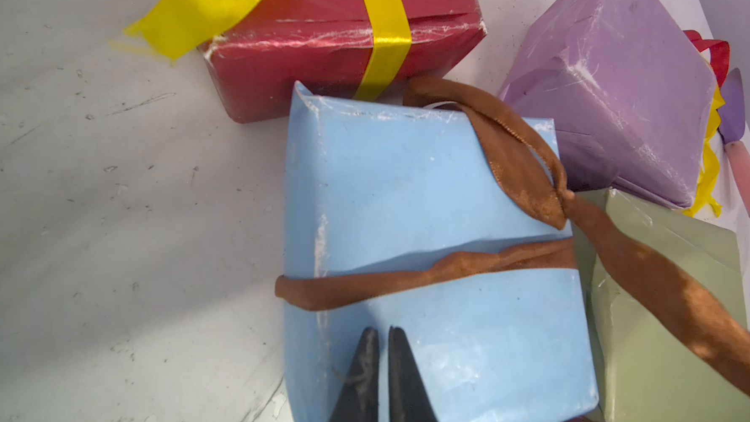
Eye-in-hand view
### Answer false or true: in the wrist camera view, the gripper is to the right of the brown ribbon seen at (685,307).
False.

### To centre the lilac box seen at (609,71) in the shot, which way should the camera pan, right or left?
Right.

